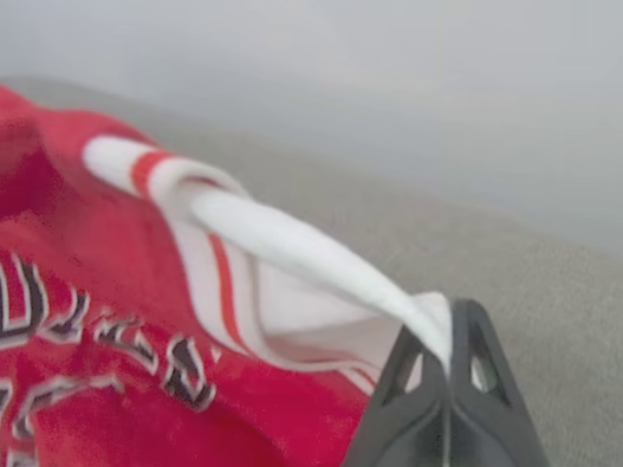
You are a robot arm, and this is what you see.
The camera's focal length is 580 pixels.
whats closer to the camera the spot at x=612, y=342 or the spot at x=472, y=116
Answer: spot at x=612, y=342
Tell me how far into the scene the spot at x=499, y=93 sits, measured from the camera. (in metres)
Answer: 0.456
camera to the spot at x=608, y=2 distance pls
(in metres)
Answer: 0.353
Roughly how much farther back than the spot at x=137, y=395 is the spot at x=503, y=56? (in metres)
Answer: 0.151
